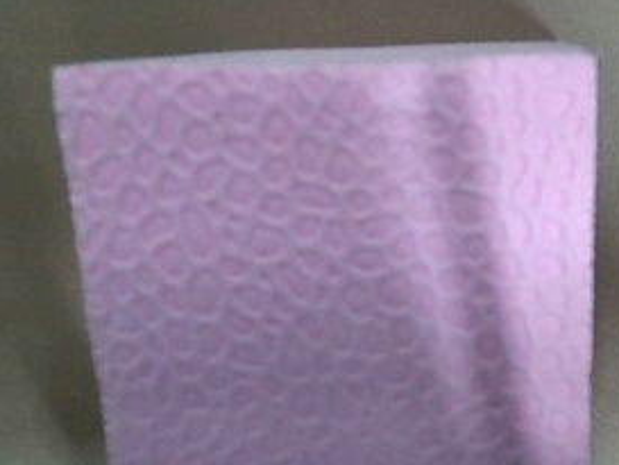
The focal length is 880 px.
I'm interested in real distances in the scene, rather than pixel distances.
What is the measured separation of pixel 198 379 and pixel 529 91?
0.05 meters

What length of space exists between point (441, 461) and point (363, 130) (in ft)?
0.14

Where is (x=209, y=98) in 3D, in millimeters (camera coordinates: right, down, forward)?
(-11, -15, 103)

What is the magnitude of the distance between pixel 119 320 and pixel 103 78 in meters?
0.03

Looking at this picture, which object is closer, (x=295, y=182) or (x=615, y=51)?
(x=295, y=182)

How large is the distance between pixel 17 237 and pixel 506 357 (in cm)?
10.8

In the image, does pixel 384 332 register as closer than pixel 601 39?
Yes

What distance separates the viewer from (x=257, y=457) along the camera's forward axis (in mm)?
112

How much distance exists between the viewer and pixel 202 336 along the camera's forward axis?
11.0cm

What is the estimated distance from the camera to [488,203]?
9.9cm

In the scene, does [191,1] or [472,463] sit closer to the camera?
[472,463]

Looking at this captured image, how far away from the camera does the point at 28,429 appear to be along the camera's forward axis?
7.30 inches

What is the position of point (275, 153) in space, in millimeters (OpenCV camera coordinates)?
(-4, -9, 103)

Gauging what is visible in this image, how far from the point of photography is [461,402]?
10.5 centimetres

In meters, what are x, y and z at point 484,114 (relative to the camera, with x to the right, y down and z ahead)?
(0.020, -0.013, 0.097)

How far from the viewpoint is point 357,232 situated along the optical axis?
103 millimetres

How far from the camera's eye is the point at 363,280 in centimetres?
10.4

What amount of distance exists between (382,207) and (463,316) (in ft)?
0.05

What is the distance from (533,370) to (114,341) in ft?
0.17

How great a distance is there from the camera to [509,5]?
148mm

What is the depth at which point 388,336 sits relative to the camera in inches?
4.14
